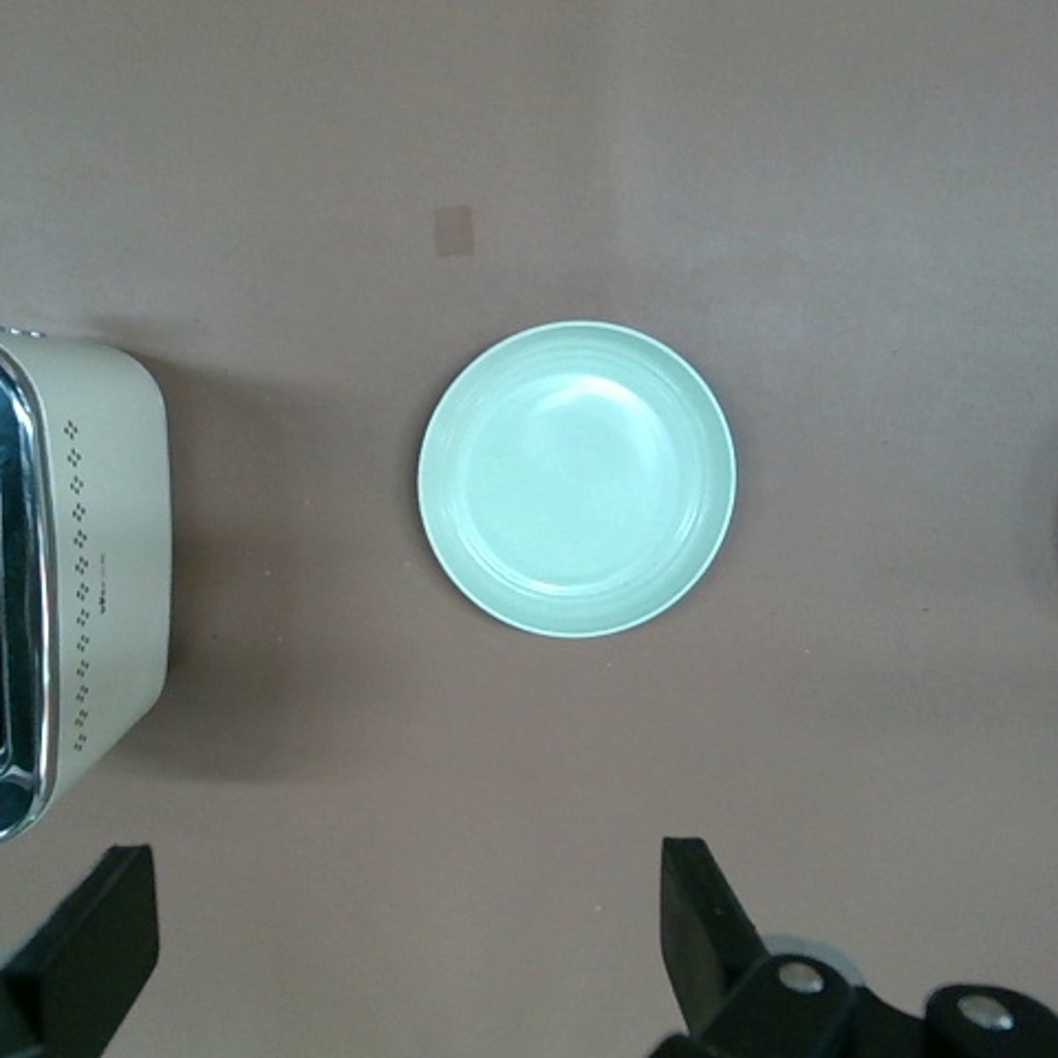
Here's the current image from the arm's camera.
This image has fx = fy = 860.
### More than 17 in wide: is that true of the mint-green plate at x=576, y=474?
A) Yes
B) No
B) No

